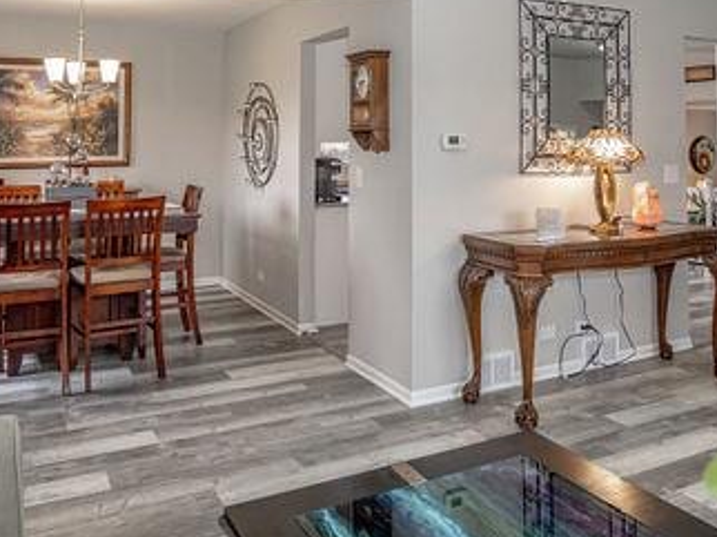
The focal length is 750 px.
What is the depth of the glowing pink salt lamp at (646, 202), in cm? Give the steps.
Edges: (646, 181), (646, 229)
Physical size ≈ 27.6 cm
Apparent size = 229 - 181 = 48 px
Depth = focal length × physical size / apparent size = 750 × 27.6 / 48 = 431.2 cm
